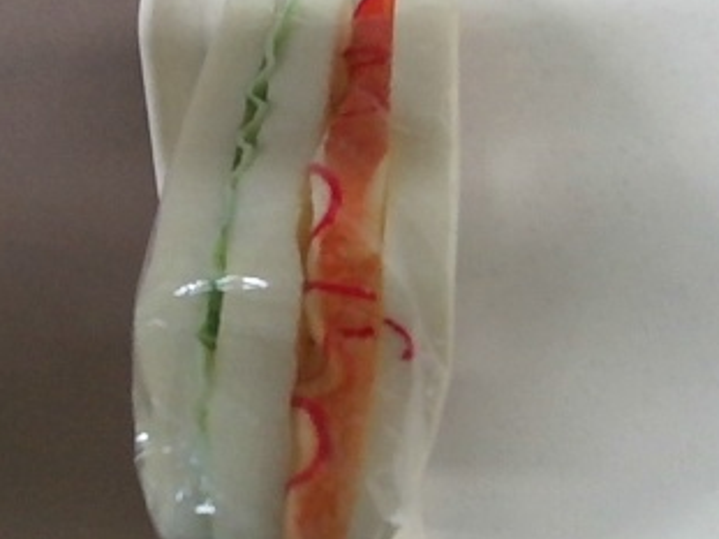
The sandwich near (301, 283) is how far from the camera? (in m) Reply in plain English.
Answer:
The camera is 0.124m from the sandwich near (301, 283).
